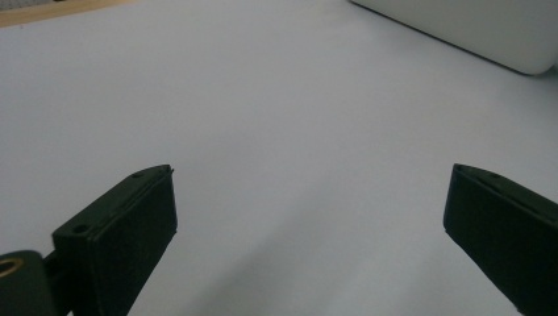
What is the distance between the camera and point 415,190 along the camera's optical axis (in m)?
0.192

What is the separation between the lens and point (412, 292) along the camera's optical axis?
0.480 feet

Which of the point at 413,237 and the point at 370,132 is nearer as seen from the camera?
the point at 413,237

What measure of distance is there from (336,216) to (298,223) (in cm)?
2.4

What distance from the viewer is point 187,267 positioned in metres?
0.144

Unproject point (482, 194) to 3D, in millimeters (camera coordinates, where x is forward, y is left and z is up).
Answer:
(76, -55, -10)

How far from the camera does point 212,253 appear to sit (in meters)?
0.150

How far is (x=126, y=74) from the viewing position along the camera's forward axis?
0.813 feet

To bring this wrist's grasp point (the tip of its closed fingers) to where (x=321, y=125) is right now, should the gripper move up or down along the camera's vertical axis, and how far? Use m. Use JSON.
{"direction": "up", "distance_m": 0.033}

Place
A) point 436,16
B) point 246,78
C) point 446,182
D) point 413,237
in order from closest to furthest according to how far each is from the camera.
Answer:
1. point 413,237
2. point 446,182
3. point 246,78
4. point 436,16

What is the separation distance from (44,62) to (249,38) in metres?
0.190

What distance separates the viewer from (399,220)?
17.5cm

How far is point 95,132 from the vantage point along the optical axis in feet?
0.656

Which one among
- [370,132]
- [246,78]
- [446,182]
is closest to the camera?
[446,182]

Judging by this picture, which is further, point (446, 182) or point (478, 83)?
point (478, 83)

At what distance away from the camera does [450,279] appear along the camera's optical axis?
153 mm

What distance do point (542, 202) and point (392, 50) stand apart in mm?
296

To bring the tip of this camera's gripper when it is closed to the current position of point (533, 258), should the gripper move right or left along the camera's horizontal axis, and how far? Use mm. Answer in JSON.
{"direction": "right", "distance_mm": 47}

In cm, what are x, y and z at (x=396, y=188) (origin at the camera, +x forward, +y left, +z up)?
(19.1, -7.9, -2.1)

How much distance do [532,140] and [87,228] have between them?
12.34 inches

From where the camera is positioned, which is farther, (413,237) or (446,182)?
(446,182)

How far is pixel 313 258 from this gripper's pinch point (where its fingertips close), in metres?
0.062

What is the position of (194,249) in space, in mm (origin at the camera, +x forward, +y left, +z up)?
(151, 45, -48)

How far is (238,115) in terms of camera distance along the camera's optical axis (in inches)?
8.86

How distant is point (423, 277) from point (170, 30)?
1.044ft

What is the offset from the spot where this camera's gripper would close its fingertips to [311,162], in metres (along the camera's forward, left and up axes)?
(0.086, -0.013, 0.004)

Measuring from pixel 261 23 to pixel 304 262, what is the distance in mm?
288
